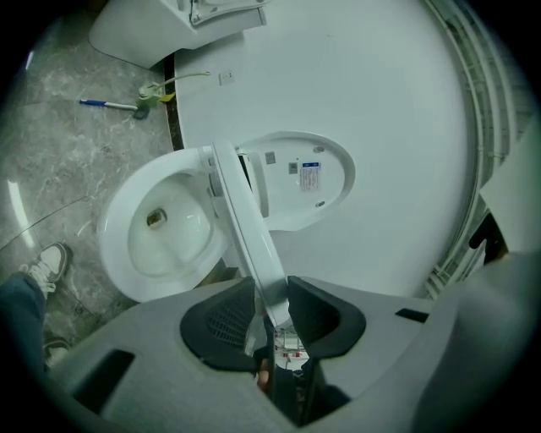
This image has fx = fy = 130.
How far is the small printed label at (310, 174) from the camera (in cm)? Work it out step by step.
Physical size ≈ 12.5 cm
Endpoints: (310, 163), (310, 190)
Size in the image = 190 − 163 = 27 px
Depth = focal length × physical size ÷ size in the image = 130 × 12.5 ÷ 27 = 60.2 cm
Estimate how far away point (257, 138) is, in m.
0.44
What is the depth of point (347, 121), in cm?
49.2
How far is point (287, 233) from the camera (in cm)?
78.6
